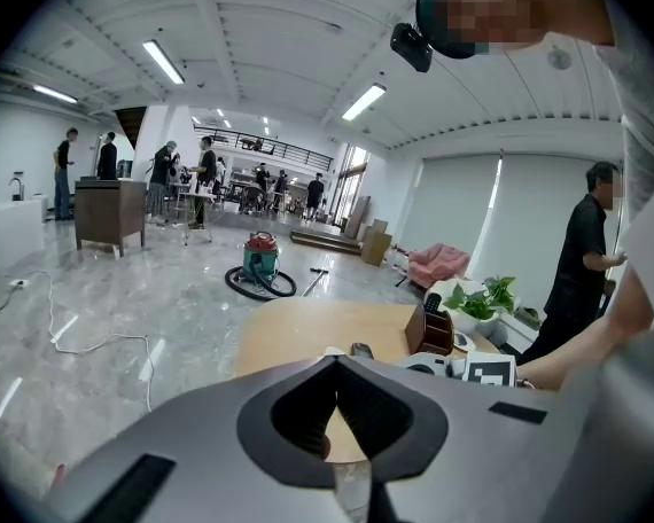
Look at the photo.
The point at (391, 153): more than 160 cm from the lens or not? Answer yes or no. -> Yes.
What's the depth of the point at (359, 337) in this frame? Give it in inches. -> Approximately 18.2 in.
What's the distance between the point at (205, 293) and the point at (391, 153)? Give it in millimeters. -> Approximately 4814 mm.
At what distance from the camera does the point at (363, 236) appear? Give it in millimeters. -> Approximately 4675 mm.
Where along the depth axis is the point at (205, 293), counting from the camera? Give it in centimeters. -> Approximately 117.8 cm.
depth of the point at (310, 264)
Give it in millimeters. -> Approximately 2532 mm.
